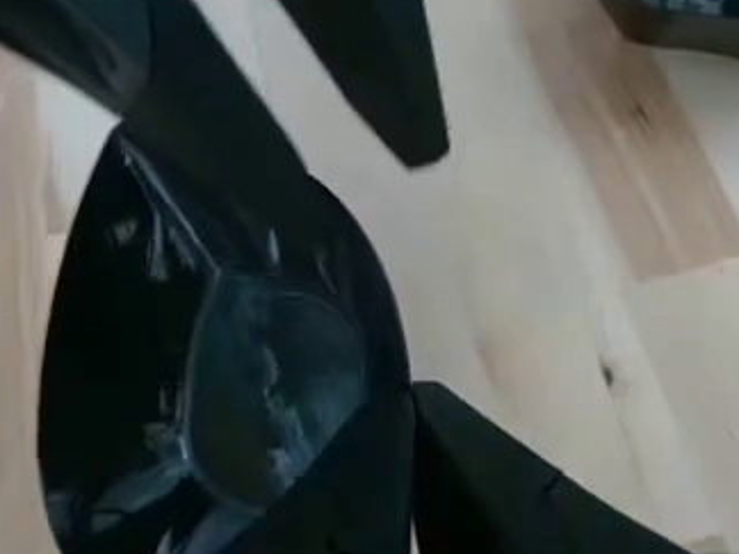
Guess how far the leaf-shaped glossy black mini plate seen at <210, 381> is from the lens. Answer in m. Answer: 0.124 meters
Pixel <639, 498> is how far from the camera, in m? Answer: 0.203 meters
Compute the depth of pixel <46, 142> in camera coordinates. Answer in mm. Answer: 273 millimeters
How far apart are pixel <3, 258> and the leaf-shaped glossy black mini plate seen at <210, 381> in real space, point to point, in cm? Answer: 16.6 centimeters
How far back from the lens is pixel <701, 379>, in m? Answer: 0.215 meters
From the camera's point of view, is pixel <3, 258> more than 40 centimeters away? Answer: no
